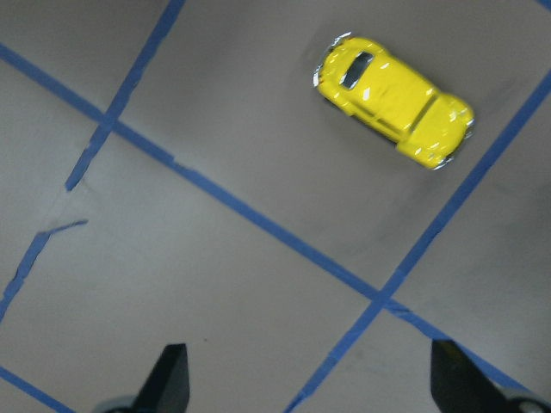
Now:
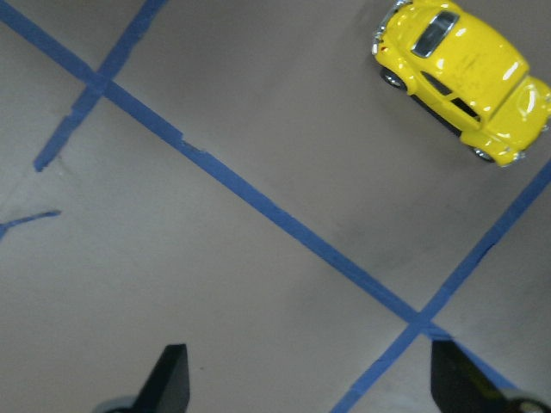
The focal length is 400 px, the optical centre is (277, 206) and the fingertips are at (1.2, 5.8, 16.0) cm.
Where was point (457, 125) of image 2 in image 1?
[391, 138]
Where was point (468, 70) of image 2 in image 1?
[383, 98]
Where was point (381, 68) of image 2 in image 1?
[323, 97]
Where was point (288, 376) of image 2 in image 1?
[275, 345]
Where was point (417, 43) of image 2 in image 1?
[344, 78]
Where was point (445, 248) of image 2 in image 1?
[396, 237]
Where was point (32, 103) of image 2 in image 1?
[60, 140]
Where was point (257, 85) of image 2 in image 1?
[228, 115]
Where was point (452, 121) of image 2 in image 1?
[386, 135]
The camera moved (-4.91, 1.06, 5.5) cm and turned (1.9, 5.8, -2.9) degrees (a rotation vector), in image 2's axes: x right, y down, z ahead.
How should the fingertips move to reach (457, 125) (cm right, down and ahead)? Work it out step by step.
In image 1: (391, 138)
Lens distortion: small
Without the rotation = (391, 138) rotated by (-1.9, -5.8, 2.9) degrees = (351, 158)
Shift in x = 351 − 457 = -106 px
Pixels from centre = 351 − 277 = 74 px
Depth = (focal length × move right − pixels from centre × move ahead) ÷ shift = (400 × (-4.91) − 74 × 5.5) ÷ (-106) = (-1964 − 407) ÷ (-106) = -2371 ÷ (-106) = 22.4 cm
Right of the camera = (x − centre x) × depth ÷ focal length = (457 − 277) × 22.4 ÷ 400 = 10.1 cm
Down from the camera = (y − centre y) × depth ÷ focal length = (125 − 206) × 22.4 ÷ 400 = -4.5 cm
From the fingertips = (right, down, depth) − fingertips = (10.1, -4.5, 22.4) − (1.2, 5.8, 16.0) = (8.9, -10.3, 6.4) cm
Between the fingers? no
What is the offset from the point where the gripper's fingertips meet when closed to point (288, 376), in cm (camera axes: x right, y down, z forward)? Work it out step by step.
In image 1: (275, 345)
Lens distortion: small
Without the rotation = (275, 345) rotated by (-1.9, -5.8, 2.9) degrees = (227, 360)
Shift in x = 227 − 288 = -61 px
Pixels from centre = 227 − 277 = -50 px
Depth = (focal length × move right − pixels from centre × move ahead) ÷ shift = (400 × (-4.91) − (-50) × 5.5) ÷ (-61) = (-1964 − (-275)) ÷ (-61) = -1689 ÷ (-61) = 27.7 cm
Right of the camera = (x − centre x) × depth ÷ focal length = (288 − 277) × 27.7 ÷ 400 = 0.8 cm
Down from the camera = (y − centre y) × depth ÷ focal length = (376 − 206) × 27.7 ÷ 400 = 11.8 cm
From the fingertips = (right, down, depth) − fingertips = (0.8, 11.8, 27.7) − (1.2, 5.8, 16.0) = (-0.4, 6.0, 11.7) cm
Between the fingers? no
